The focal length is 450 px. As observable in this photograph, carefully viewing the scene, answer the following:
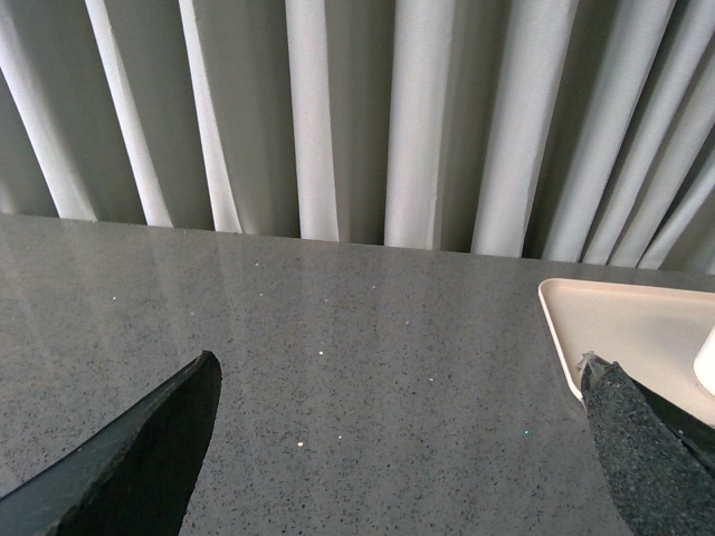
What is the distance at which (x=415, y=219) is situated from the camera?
64.7 cm

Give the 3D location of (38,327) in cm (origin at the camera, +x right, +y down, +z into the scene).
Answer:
(-35.8, 6.0, 49.8)

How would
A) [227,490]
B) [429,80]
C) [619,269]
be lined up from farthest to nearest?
[619,269]
[429,80]
[227,490]

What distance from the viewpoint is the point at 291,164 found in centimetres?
66.9

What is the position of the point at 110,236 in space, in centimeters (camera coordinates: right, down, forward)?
(-38.3, -6.0, 68.9)

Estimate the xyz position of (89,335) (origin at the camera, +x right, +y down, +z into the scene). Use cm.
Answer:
(-29.3, 6.7, 48.7)

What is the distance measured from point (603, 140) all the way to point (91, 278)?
671mm

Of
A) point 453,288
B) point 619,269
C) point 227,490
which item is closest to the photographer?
point 227,490

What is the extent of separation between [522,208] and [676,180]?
180 millimetres

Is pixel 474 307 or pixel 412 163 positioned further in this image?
pixel 412 163

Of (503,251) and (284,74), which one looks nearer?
(284,74)

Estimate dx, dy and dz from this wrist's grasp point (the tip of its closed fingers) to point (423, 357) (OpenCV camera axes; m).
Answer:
(0.061, 0.065, 0.361)

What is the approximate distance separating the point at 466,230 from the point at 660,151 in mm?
259

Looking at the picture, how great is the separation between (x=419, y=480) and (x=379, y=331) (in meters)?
0.185

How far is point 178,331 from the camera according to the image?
49.5 centimetres

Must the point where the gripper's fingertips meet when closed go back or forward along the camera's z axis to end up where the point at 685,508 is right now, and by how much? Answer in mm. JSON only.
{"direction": "back", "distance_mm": 31}

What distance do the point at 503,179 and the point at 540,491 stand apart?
391mm

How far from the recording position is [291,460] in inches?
14.00

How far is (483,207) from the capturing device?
2.074 feet

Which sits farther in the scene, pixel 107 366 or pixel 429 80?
pixel 429 80

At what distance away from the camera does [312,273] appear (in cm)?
60.5

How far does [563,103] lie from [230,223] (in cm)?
49.5

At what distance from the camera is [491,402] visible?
412mm

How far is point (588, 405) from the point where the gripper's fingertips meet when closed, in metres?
0.042

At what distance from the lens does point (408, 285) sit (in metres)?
0.581

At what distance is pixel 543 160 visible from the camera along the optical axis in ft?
1.959

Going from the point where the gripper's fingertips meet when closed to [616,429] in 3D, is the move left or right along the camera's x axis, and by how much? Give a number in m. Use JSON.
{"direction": "right", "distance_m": 0.042}
